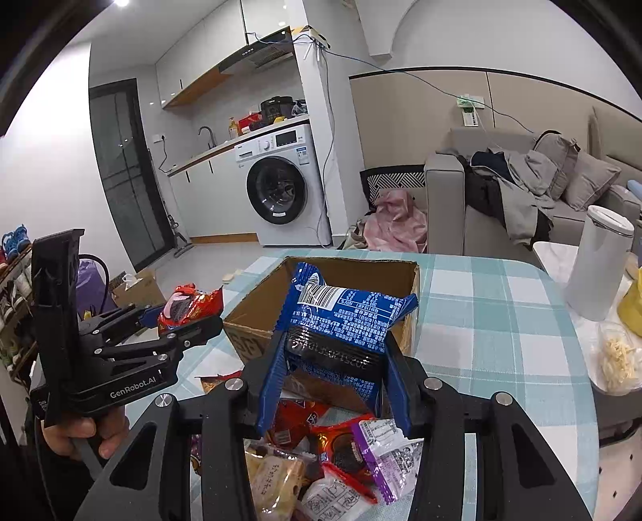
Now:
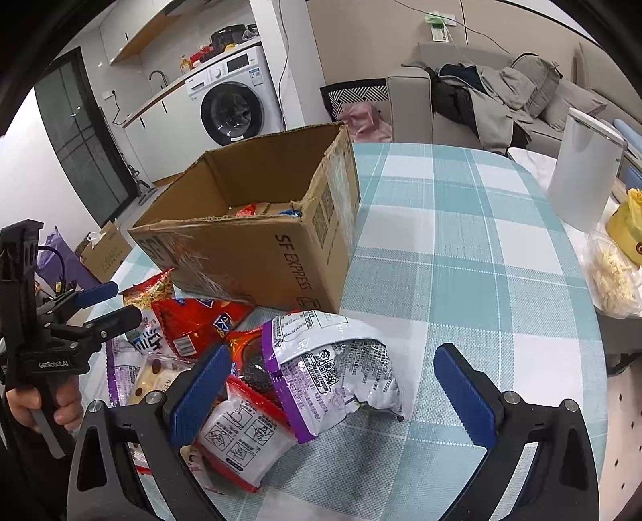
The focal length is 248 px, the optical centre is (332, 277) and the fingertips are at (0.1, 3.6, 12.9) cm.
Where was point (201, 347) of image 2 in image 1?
[294, 437]
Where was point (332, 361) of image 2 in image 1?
[411, 454]
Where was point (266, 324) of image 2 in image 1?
[349, 424]
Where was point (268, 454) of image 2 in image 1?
[351, 515]
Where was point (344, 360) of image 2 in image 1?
[417, 452]
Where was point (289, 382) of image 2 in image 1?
[381, 467]
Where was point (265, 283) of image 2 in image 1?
[347, 391]
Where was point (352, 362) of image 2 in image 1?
[419, 453]
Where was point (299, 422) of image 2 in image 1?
[385, 491]
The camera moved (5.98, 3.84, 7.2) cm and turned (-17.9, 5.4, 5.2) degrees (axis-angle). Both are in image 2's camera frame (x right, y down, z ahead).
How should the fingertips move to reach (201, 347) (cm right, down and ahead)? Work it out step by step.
Same point in image 1: (294, 437)
Lens distortion: too large to triangulate
Estimated depth ≈ 18.1 cm
Right of the camera ≈ -11.0 cm
Down from the camera ≈ 5.9 cm
Offset = (right, down, depth) - fingertips = (-11.0, 5.9, 18.1) - (0.1, 3.6, 12.9) = (-11.1, 2.3, 5.2) cm
Between the fingers? no
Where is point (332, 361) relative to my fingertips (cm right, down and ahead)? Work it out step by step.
Same point in image 1: (411, 454)
Lens distortion: too large to triangulate
Estimated depth ≈ 13.1 cm
Right of the camera ≈ 0.0 cm
Down from the camera ≈ 4.6 cm
Offset = (right, down, depth) - fingertips = (0.0, 4.6, 13.1) - (0.1, 3.6, 12.9) = (-0.1, 1.0, 0.2) cm
Between the fingers? maybe
